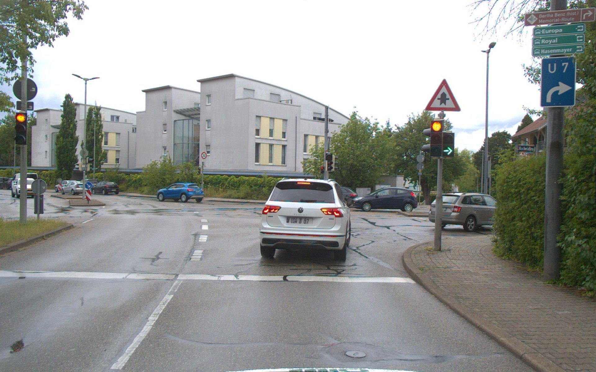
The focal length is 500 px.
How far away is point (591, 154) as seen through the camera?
741 centimetres

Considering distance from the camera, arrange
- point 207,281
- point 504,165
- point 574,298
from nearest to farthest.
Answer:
point 574,298, point 207,281, point 504,165

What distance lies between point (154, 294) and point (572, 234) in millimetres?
5788

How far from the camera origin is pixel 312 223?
9.61 m

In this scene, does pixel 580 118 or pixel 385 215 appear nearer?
pixel 580 118

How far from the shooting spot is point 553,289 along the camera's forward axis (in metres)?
7.49

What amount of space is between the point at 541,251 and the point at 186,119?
59.8m

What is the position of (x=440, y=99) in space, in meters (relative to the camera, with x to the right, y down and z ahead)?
(3.31, -1.92, 12.06)

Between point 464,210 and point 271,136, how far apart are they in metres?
38.5

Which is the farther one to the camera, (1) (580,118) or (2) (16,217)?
(2) (16,217)

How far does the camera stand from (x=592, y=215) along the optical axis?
23.0 ft

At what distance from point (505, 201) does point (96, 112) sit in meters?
66.5

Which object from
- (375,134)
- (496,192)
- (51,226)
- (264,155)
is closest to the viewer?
(496,192)

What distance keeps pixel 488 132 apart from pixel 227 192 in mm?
24985

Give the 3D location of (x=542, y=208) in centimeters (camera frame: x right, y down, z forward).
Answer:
(422, 42, 884)

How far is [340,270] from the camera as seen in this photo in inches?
370

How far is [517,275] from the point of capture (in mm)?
8494

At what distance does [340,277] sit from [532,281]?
305cm

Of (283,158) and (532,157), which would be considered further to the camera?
(283,158)

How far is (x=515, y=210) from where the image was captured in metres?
10.1

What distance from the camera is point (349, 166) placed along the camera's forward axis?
38774 millimetres

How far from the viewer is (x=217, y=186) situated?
159ft

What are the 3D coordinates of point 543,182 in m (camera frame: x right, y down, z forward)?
(4.18, 0.00, 8.73)
